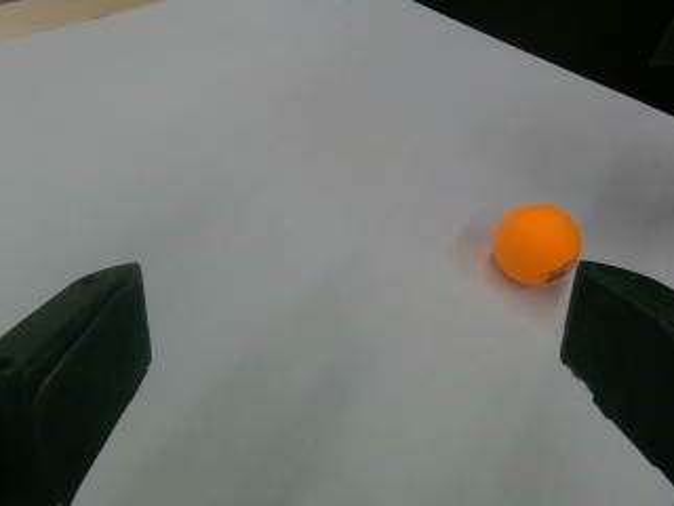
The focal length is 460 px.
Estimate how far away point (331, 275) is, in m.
0.23
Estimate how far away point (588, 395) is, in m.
0.20
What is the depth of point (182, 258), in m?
0.22
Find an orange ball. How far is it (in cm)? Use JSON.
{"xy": [538, 241], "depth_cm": 21.2}
